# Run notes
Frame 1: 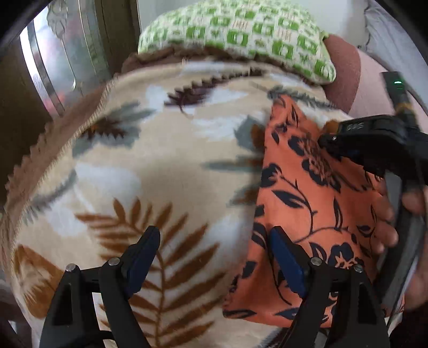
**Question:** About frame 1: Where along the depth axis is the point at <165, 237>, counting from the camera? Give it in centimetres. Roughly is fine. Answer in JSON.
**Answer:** {"estimate_cm": 13}

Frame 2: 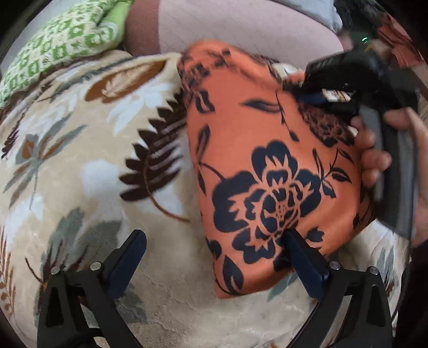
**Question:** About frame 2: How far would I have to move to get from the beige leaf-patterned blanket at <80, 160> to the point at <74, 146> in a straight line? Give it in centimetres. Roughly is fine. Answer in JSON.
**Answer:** {"estimate_cm": 3}

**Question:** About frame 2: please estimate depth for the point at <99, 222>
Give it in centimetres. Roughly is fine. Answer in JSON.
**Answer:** {"estimate_cm": 11}

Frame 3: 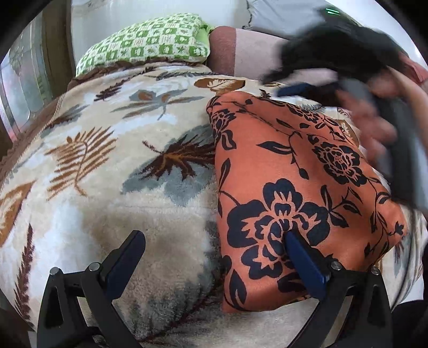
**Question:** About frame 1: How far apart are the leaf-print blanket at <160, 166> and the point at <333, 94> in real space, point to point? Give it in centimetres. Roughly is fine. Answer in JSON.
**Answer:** {"estimate_cm": 46}

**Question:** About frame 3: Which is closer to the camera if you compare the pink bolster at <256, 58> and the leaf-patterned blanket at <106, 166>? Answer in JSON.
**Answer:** {"estimate": "leaf-patterned blanket"}

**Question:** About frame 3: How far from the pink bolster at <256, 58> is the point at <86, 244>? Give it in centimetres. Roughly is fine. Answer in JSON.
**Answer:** {"estimate_cm": 65}

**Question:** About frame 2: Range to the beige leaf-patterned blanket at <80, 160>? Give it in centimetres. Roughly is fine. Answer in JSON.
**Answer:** {"estimate_cm": 13}

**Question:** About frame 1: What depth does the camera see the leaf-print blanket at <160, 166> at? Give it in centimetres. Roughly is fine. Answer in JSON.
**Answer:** {"estimate_cm": 17}

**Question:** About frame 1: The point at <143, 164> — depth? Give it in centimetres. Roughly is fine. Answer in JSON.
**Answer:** {"estimate_cm": 17}

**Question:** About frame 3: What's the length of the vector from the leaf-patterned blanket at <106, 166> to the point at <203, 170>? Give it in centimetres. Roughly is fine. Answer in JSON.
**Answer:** {"estimate_cm": 12}

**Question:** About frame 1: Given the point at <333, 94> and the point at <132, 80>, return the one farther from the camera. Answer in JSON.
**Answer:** {"estimate": "point at <333, 94>"}

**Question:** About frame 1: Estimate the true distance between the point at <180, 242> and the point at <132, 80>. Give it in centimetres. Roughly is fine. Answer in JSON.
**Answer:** {"estimate_cm": 28}

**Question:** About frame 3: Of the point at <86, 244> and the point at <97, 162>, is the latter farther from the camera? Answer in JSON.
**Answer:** {"estimate": true}

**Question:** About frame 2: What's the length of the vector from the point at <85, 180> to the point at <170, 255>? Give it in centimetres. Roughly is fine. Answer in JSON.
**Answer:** {"estimate_cm": 11}

